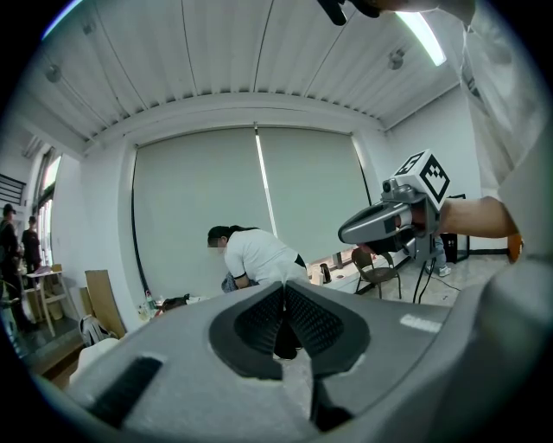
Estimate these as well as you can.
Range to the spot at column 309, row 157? Its depth is about 1.773 m.
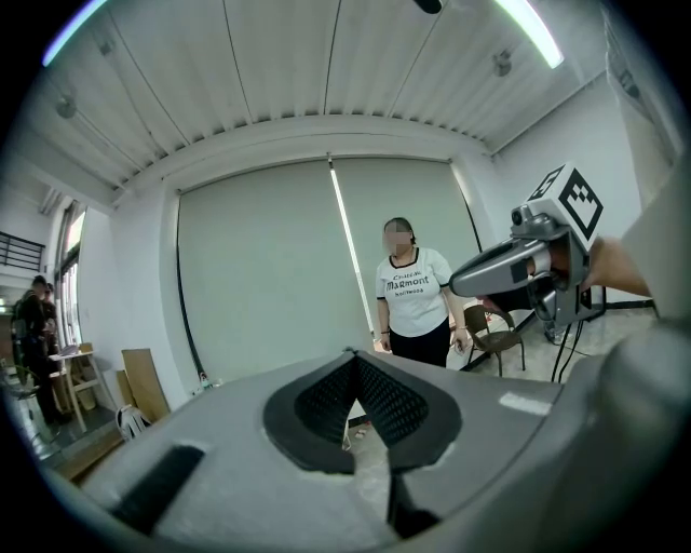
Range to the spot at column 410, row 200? Its depth is about 1.707 m.
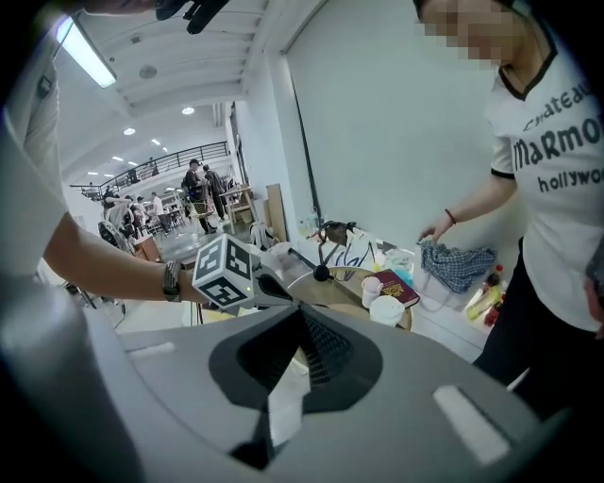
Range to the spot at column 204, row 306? Its depth is about 0.247 m.
